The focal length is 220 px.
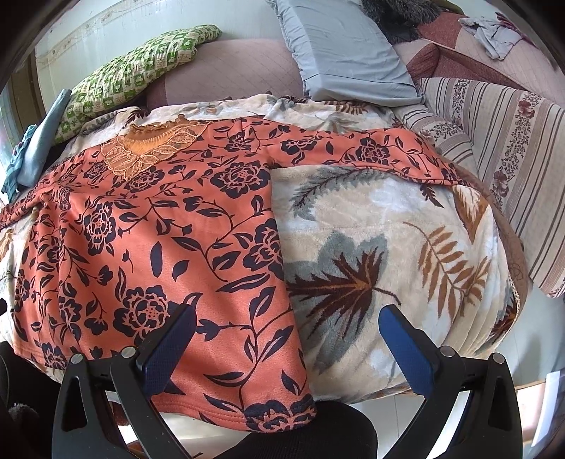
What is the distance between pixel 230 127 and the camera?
37.5 centimetres

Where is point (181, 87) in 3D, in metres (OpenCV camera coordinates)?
(-0.322, -0.472, 0.481)

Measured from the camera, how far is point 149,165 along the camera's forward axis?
303mm

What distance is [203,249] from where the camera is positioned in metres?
0.20

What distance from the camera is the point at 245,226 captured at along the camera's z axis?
22.6 centimetres

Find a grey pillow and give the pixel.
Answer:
(346, 49)

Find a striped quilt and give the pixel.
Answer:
[512, 169]

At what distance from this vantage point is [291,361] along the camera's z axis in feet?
0.49

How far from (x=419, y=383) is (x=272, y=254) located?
0.17 m

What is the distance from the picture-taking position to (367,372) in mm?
170

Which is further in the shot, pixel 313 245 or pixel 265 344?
pixel 313 245

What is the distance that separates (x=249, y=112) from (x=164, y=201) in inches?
14.22

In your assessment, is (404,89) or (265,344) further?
(404,89)

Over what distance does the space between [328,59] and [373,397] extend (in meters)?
0.68

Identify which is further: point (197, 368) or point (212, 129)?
point (212, 129)

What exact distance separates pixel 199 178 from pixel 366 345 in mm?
281

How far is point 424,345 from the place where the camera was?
0.222 feet

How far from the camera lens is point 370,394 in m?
0.18

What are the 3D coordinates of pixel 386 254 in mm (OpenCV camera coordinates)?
(115, 15, 232)
